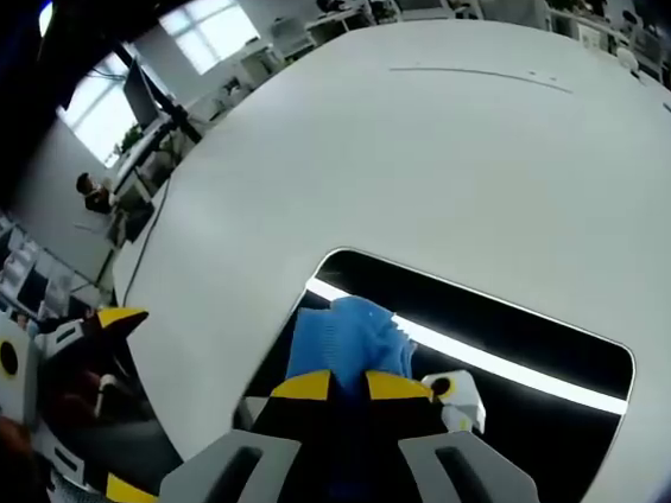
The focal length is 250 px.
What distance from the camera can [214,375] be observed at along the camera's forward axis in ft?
0.564

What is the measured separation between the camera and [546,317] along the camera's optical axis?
0.324ft

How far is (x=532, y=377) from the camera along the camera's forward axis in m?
0.087

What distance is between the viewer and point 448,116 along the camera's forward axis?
0.224 meters

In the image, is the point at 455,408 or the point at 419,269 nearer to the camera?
the point at 455,408

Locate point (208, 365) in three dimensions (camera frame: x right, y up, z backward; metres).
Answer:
(-0.110, -0.098, -0.179)

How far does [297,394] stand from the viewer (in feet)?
0.268

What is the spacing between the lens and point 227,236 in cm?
25.6

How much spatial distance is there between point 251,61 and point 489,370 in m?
5.032

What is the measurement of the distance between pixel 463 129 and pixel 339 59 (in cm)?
47.0

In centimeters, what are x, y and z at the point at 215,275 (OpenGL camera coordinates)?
(-12.1, -2.4, -23.1)

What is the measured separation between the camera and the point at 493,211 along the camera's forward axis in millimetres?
152

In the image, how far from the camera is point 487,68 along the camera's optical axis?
0.260 m

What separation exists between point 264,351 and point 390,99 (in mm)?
325

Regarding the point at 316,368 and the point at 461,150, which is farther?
the point at 461,150

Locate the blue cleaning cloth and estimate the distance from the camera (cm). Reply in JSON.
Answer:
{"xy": [346, 338], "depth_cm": 10.9}

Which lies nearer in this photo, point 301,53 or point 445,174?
point 445,174

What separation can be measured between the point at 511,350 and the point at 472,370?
0.080 feet
